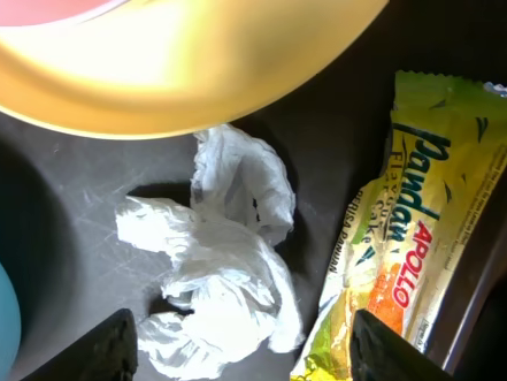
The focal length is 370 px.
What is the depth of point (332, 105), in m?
0.131
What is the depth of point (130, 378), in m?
0.092
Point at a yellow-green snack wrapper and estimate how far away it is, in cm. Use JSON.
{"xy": [414, 230], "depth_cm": 12.8}
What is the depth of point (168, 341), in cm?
14.7
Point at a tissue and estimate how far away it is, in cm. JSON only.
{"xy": [220, 282], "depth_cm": 12.7}
